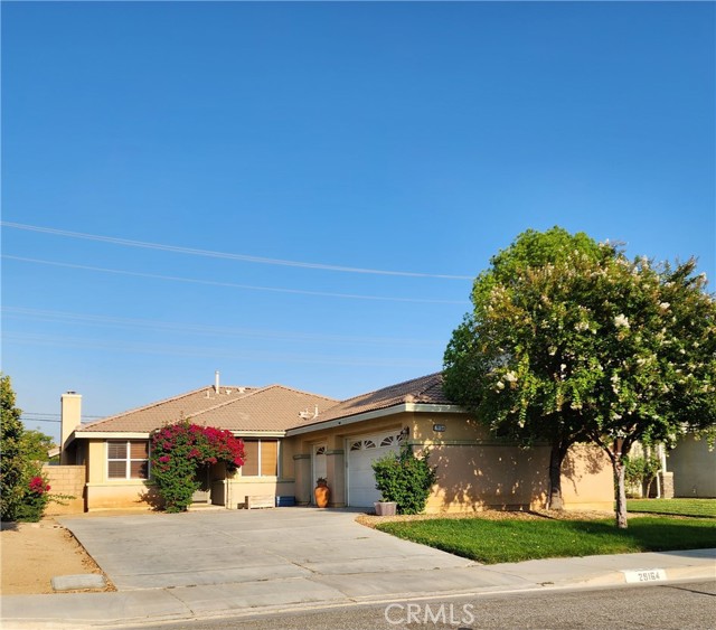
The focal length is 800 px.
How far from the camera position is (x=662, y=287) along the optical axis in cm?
1981

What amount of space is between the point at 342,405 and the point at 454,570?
19.3 m

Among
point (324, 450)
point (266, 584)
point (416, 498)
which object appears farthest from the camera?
point (324, 450)

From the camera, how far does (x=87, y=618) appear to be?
10.7 metres

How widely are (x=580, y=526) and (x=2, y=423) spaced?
1382 centimetres

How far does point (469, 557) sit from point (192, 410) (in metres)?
20.8

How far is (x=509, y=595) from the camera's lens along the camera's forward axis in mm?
12016

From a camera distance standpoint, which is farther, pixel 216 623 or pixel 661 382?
pixel 661 382

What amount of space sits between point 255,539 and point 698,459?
952 inches

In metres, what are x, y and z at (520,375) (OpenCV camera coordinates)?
(4.01, 1.49, 19.62)

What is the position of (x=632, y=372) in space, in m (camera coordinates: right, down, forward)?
(6.58, 1.37, 19.06)

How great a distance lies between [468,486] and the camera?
24.3 m

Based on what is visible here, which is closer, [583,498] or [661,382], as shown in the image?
[661,382]

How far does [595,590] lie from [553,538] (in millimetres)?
5049

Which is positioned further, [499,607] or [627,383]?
[627,383]

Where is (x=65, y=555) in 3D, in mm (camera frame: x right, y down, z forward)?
(-6261, 5148, 17031)

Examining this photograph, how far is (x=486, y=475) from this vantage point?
2467cm

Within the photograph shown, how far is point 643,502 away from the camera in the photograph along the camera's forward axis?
3050 centimetres

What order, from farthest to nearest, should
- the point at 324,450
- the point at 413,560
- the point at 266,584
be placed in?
the point at 324,450
the point at 413,560
the point at 266,584

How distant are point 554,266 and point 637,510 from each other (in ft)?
33.4

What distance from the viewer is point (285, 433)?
107ft

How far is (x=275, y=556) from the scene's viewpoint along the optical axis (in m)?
16.4

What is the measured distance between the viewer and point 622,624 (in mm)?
9617
